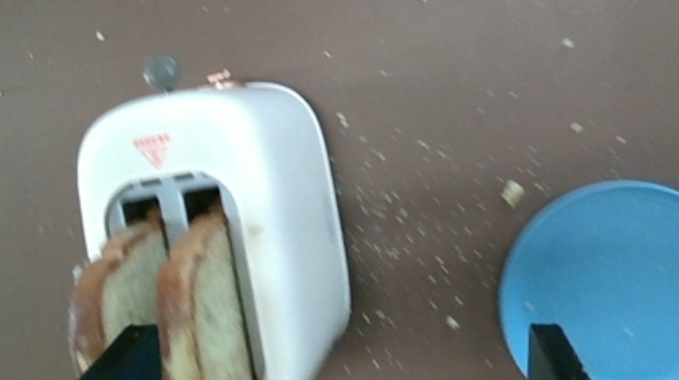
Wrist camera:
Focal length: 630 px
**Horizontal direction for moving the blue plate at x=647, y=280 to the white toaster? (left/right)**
Left

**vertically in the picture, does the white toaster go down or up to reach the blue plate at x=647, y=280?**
Down

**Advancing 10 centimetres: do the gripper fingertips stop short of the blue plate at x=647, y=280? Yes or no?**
Yes

